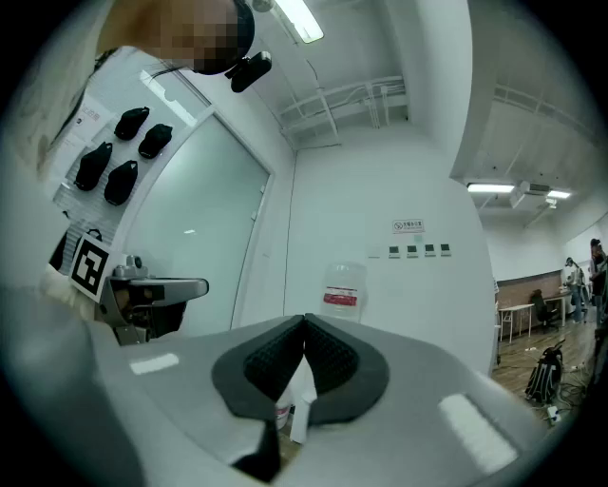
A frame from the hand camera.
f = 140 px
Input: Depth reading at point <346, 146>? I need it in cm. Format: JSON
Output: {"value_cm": 171}
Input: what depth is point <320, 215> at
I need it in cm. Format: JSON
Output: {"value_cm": 143}
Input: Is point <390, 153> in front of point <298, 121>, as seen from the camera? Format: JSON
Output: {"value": true}
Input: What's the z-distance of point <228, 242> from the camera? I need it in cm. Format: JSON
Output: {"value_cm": 114}
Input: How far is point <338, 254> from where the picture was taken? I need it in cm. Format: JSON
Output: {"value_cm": 120}
